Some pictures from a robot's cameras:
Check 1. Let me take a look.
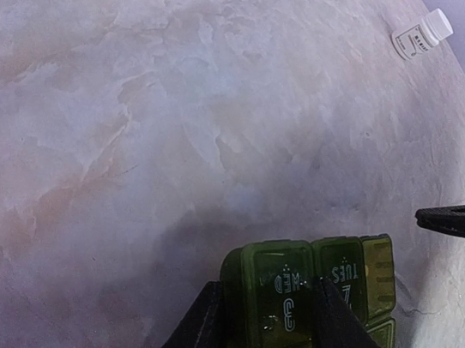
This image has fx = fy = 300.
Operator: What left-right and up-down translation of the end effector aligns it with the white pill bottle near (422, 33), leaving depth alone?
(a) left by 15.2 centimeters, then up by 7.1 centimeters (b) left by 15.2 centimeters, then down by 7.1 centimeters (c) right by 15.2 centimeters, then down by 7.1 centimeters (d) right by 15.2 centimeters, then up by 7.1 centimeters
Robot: d
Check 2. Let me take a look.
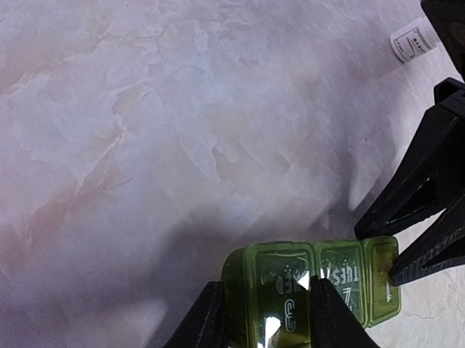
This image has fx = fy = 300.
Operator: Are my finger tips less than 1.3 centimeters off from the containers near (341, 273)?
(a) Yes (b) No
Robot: b
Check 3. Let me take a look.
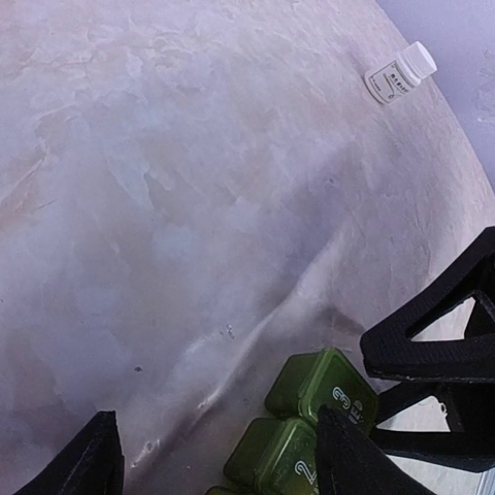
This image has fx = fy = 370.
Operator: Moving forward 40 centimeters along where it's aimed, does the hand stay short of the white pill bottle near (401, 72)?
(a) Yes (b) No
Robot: b
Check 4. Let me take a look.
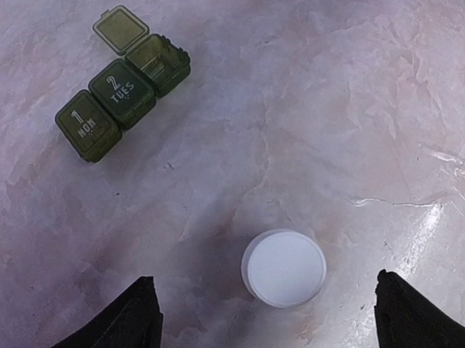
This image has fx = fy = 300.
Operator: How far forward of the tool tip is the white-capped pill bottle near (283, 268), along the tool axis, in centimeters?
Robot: 0.8 centimeters
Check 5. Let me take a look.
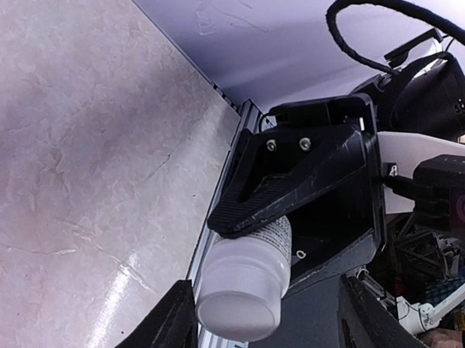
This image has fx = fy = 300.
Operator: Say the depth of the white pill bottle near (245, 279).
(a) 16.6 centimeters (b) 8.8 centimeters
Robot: b
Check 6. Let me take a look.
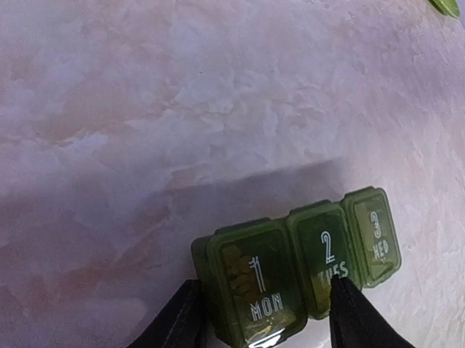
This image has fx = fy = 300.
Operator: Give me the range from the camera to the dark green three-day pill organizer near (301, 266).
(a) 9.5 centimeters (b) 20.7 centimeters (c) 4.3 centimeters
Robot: a
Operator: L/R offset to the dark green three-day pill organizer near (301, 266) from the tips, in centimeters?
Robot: Right by 1.1 centimeters
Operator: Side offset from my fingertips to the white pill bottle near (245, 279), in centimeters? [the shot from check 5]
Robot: Left by 0.7 centimeters
